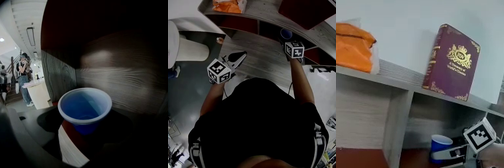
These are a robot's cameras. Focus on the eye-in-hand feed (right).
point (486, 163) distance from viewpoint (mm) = 231
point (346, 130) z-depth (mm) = 292
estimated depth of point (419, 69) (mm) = 391
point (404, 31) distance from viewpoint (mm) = 368
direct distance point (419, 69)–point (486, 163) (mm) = 358
